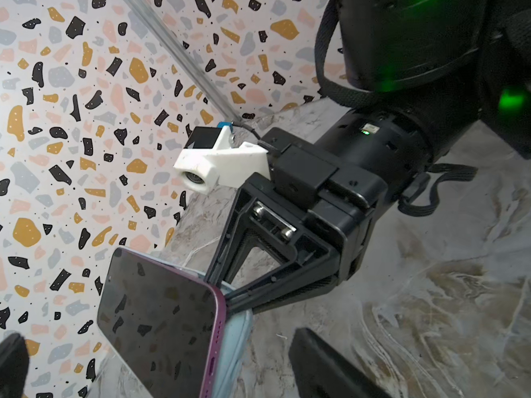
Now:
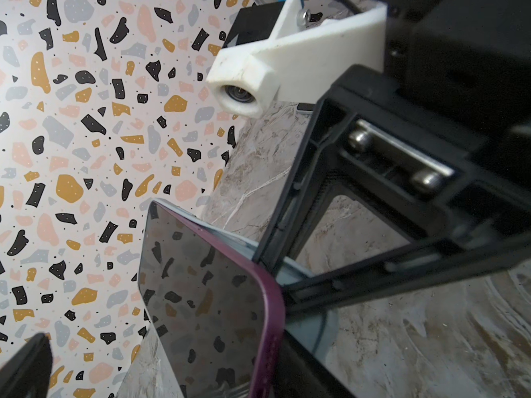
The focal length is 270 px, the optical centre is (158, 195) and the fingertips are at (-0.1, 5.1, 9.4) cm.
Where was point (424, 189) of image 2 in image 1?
[286, 238]
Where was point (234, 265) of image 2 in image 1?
[191, 287]
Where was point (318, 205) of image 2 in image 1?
[242, 250]
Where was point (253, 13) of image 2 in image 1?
[203, 131]
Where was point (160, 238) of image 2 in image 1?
[126, 275]
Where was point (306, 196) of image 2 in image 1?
[233, 243]
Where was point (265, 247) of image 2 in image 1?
[210, 275]
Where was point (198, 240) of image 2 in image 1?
[162, 273]
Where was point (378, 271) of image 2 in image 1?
[269, 282]
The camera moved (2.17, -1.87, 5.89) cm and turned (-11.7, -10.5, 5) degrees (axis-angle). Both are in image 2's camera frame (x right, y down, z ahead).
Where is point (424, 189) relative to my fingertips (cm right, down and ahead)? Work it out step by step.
In image 1: (286, 238)
Lens distortion: small
Corrected for the turn = (286, 238) rotated by (11.7, 10.5, -5) degrees = (353, 169)
Shift in x = 353 - 424 = -71 px
Pixels from centre = 353 - 158 = 195 px
Depth = (focal length · move right - pixels from centre · move ahead) / shift = (270 · 2.17 - 195 · 5.89) / (-71) = (585.9 - 1148.55) / (-71) = -562.65 / (-71) = 7.9 cm
Right of the camera = (x - centre x) · depth / focal length = (424 - 158) · 7.9 / 270 = 7.8 cm
Down from the camera = (y - centre y) · depth / focal length = (189 - 195) · 7.9 / 270 = -0.2 cm
From the fingertips = (right, down, depth) - fingertips = (7.8, -0.2, 7.9) - (-0.1, 5.1, 9.4) = (7.9, -5.3, -1.5) cm
Would the fingertips close on that exact spot? no
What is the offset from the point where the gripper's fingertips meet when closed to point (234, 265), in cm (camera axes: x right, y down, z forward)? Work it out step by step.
In image 1: (191, 287)
Lens distortion: small, but non-square pixels can throw off triangulation
Estimated depth ≈ 10.2 cm
Right of the camera = (x - centre x) · depth / focal length = (234 - 158) · 10.2 / 270 = 2.9 cm
Down from the camera = (y - centre y) · depth / focal length = (265 - 195) · 10.2 / 270 = 2.6 cm
From the fingertips = (right, down, depth) - fingertips = (2.9, 2.6, 10.2) - (-0.1, 5.1, 9.4) = (3.0, -2.5, 0.8) cm
Would the fingertips close on that exact spot? no
